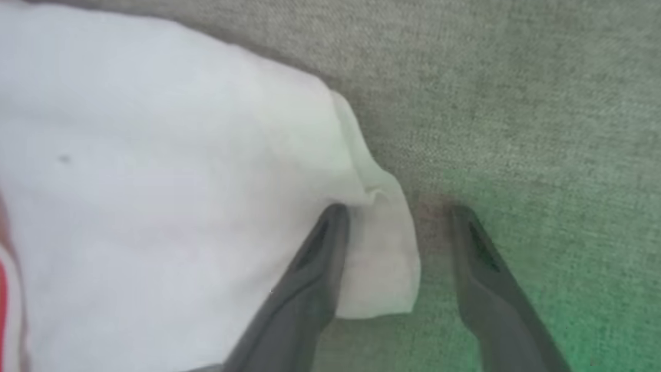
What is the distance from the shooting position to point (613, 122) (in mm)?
74

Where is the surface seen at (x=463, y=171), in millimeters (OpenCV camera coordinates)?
(31, -3, 85)

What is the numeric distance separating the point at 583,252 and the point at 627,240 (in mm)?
10

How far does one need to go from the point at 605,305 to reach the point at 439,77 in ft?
0.214

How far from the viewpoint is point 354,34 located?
0.294ft

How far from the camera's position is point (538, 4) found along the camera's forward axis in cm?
7.6

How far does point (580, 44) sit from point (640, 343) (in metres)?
0.070

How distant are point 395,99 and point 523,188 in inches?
1.43

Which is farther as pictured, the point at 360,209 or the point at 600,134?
the point at 360,209

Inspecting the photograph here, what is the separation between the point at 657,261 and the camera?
0.247 feet

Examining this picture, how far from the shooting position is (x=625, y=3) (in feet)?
0.233

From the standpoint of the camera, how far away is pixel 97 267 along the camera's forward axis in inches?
4.69

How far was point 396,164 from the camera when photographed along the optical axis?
0.090 metres

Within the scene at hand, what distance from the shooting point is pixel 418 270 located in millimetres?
93

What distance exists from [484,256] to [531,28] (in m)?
0.052

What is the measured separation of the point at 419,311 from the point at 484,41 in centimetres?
6.7

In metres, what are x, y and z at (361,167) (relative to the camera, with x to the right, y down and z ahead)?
(0.008, -0.005, 0.094)

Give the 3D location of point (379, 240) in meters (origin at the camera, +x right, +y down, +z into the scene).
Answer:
(0.012, 0.014, 0.096)

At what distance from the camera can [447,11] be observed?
8.3 centimetres
